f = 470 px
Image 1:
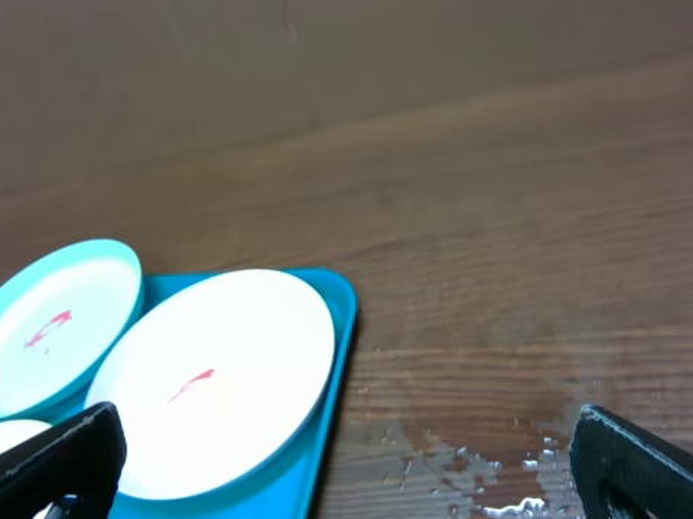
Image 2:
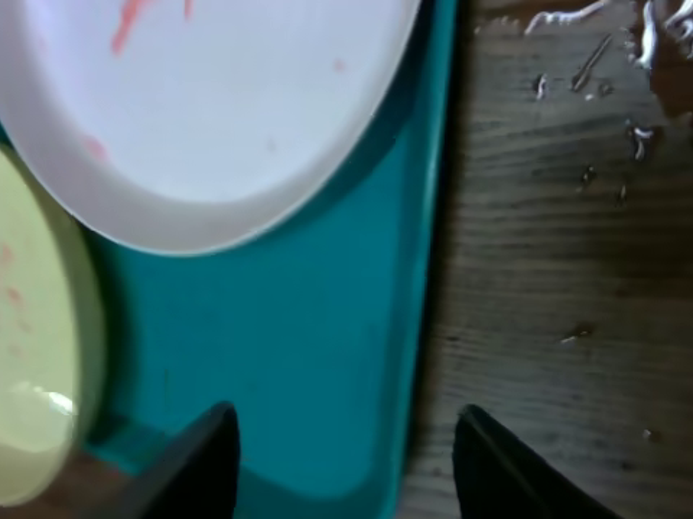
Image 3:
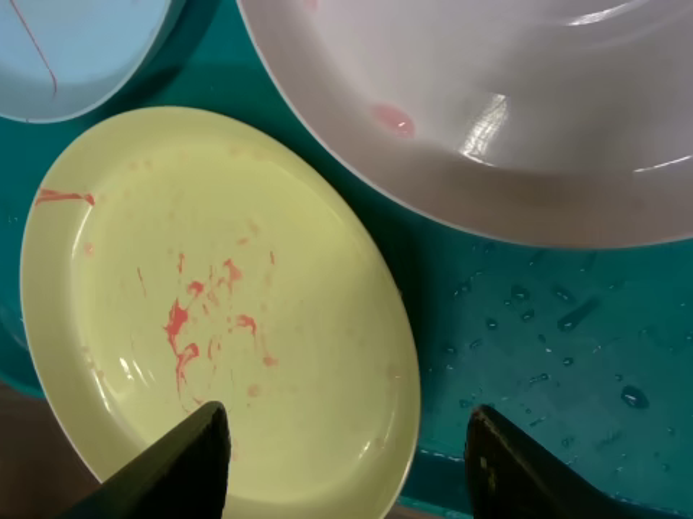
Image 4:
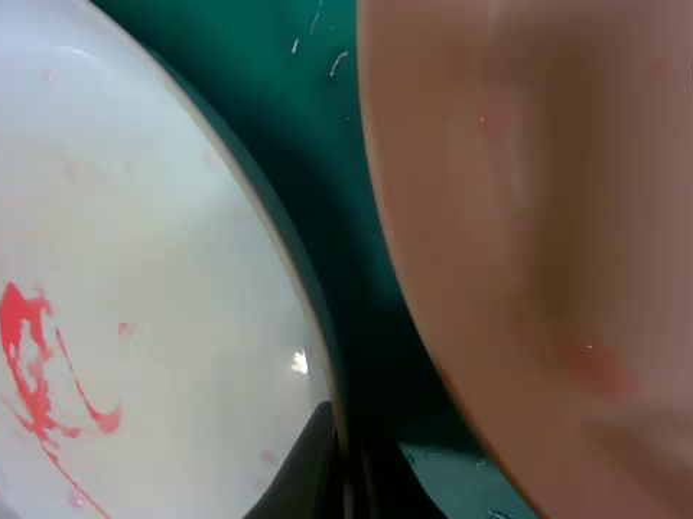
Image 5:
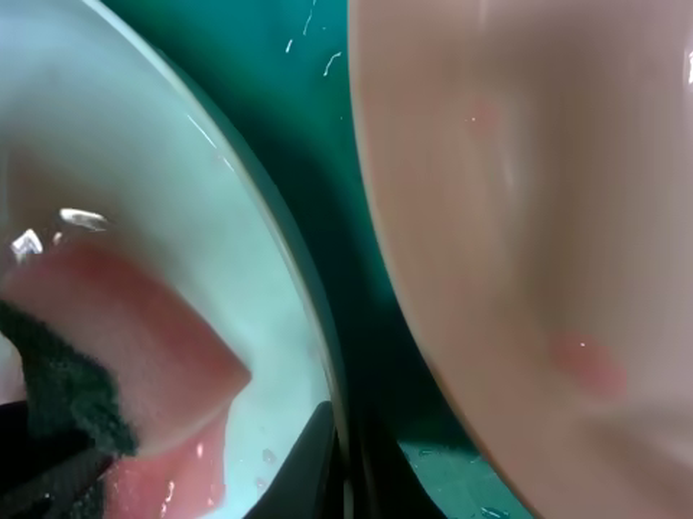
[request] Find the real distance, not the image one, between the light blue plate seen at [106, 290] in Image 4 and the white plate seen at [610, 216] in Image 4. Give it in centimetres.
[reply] Roughly 10.8 cm.
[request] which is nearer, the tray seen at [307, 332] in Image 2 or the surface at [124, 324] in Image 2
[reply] I'd say the tray seen at [307, 332] in Image 2.
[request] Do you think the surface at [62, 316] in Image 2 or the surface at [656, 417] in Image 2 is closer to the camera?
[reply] It looks like the surface at [656, 417] in Image 2 is nearer.
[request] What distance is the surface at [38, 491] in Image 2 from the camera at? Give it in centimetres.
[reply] It's roughly 20.9 cm from the lens.
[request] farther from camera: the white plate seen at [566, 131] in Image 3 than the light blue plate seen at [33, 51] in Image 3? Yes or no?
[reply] No
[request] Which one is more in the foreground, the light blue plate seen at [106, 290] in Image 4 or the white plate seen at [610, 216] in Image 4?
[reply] The white plate, I think.
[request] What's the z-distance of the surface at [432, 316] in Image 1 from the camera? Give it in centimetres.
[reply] Looks like 33.2 cm.
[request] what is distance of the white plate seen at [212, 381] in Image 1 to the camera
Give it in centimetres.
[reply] 34.0 cm, roughly.
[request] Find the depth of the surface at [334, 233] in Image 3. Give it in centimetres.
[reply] It's 16.1 cm away.
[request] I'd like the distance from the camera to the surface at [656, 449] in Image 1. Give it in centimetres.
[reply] Roughly 7.1 cm from the viewpoint.
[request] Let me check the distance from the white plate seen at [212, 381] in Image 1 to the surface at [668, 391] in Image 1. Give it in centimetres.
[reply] Just about 28.6 cm.
